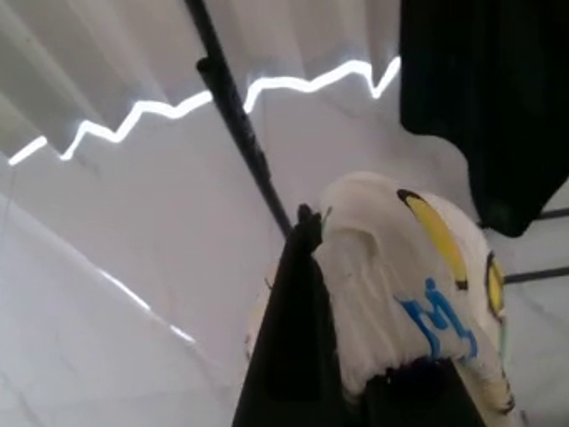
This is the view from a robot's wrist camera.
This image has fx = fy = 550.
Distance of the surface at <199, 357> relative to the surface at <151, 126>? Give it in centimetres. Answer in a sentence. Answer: The distance of the surface at <151, 126> from the surface at <199, 357> is about 72.0cm.
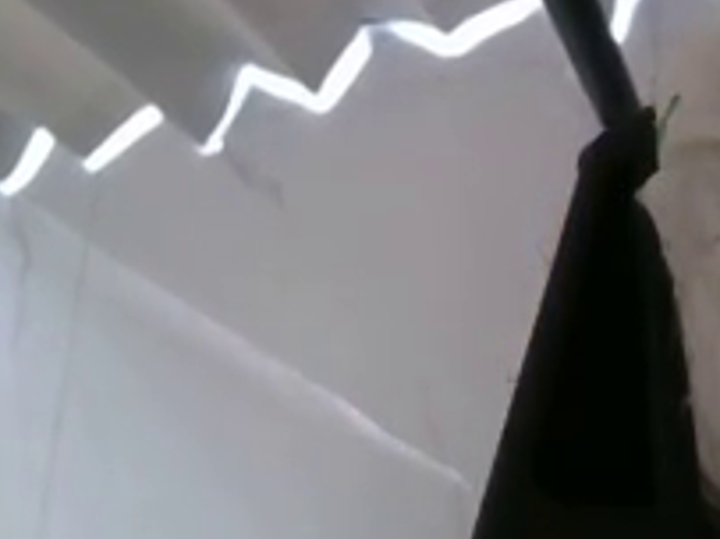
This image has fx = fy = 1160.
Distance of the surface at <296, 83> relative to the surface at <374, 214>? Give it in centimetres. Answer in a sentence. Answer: The distance of the surface at <374, 214> from the surface at <296, 83> is about 21.9cm.
